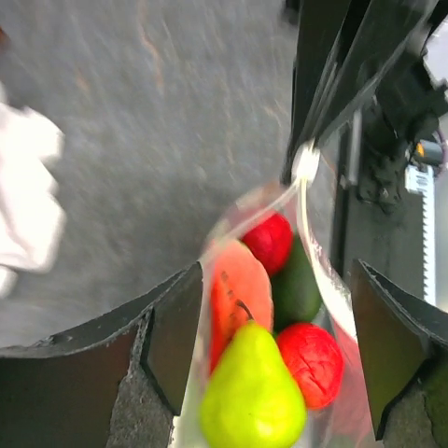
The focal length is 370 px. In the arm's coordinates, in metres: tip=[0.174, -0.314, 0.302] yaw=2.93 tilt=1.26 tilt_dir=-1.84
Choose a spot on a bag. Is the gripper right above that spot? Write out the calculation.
Bag: at (343, 424)
Going straight down, the gripper lands at: (249, 316)
Gap right in the image ≈ 0.118 m
Gap up in the image ≈ -0.095 m
Image right, in the arm's axes = (cos(yaw), sin(yaw)) = (cos(2.93), sin(2.93)) = (-0.978, 0.210)
Image up, in the arm's axes = (-sin(yaw), cos(yaw)) = (-0.210, -0.978)
Move = gap right · image right + gap up · image up = 0.118 · (-0.978, 0.210) + (-0.095) · (-0.210, -0.978) = (-0.095, 0.118) m
Target = tip + move = (0.174, -0.314) + (-0.095, 0.118) = (0.079, -0.196) m
Length of the move = √((-0.095)² + 0.118²) = 0.151 m
Lined up (within 0.02 m)? 0.151 ≥ 0.02, so no
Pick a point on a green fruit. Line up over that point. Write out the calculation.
Green fruit: at (252, 406)
Going straight down, the gripper lands at: (249, 316)
Gap right in the image ≈ 0.002 m
Gap up in the image ≈ -0.060 m
Image right, in the arm's axes = (cos(yaw), sin(yaw)) = (cos(2.93), sin(2.93)) = (-0.978, 0.210)
Image up, in the arm's axes = (-sin(yaw), cos(yaw)) = (-0.210, -0.978)
Move = gap right · image right + gap up · image up = 0.002 · (-0.978, 0.210) + (-0.060) · (-0.210, -0.978) = (0.011, 0.059) m
Target = tip + move = (0.174, -0.314) + (0.011, 0.059) = (0.185, -0.255) m
Length of the move = √(0.011² + 0.059²) = 0.060 m
Lined up before moving (within 0.02 m)? 0.060 ≥ 0.02, so no
